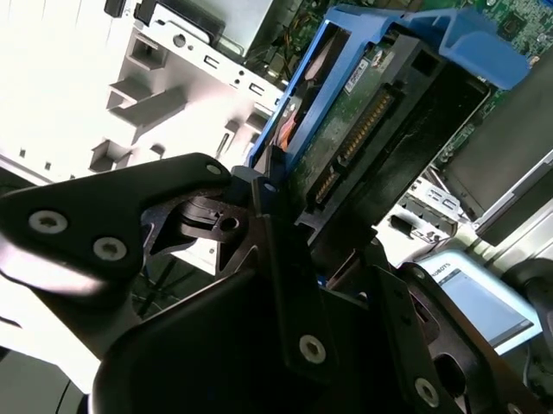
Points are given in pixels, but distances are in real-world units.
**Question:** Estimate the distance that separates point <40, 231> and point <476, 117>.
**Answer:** 44.1 cm.

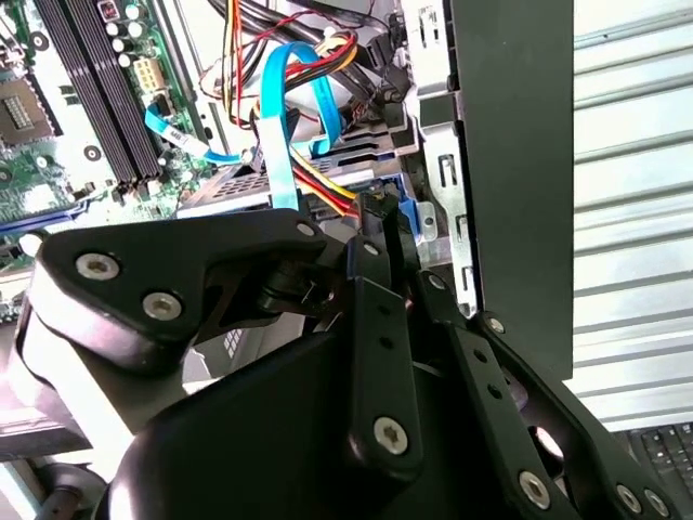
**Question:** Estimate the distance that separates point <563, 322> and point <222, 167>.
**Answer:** 23.8 cm.

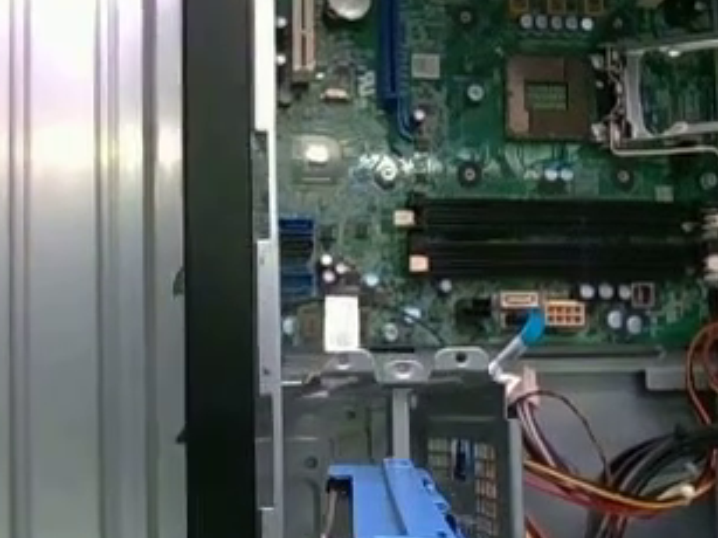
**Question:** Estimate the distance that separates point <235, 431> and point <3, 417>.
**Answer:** 20.3 cm.

